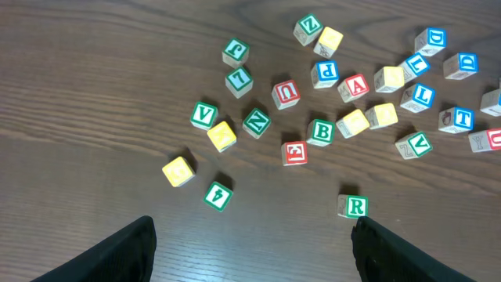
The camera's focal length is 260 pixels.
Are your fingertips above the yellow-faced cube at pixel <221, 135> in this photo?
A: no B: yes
A
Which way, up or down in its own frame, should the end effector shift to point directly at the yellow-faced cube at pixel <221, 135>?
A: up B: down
B
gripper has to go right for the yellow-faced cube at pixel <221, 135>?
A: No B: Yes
A
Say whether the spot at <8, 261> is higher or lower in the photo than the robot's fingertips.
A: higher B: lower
B
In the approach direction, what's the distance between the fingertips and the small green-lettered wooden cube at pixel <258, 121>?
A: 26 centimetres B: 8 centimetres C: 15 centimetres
A
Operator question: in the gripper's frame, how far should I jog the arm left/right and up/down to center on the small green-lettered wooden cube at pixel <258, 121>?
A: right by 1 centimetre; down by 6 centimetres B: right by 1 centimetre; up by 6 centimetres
A
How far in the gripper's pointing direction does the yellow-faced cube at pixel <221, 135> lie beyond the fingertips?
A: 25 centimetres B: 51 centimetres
A
